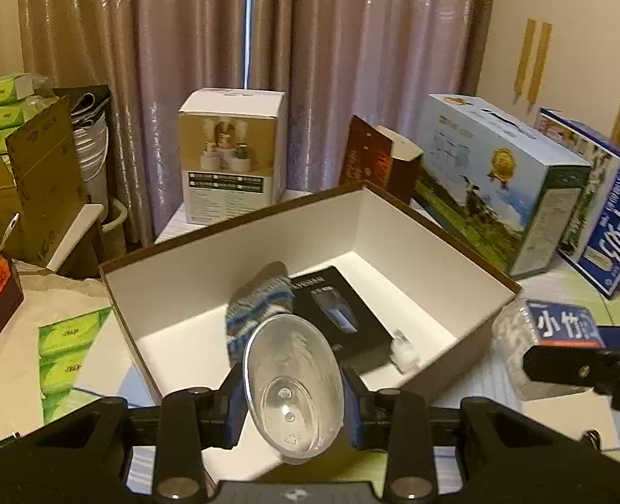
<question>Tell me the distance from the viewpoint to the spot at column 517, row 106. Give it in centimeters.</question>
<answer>Around 94.7 cm.</answer>
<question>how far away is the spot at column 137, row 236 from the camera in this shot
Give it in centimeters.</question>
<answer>Around 163.0 cm.</answer>
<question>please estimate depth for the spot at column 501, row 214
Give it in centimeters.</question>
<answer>Around 52.7 cm.</answer>
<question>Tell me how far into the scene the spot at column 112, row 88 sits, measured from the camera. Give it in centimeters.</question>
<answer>Around 131.1 cm.</answer>
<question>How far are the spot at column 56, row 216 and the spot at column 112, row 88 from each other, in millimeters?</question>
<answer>Around 595 mm.</answer>
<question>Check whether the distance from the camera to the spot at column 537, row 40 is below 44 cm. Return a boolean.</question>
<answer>False</answer>
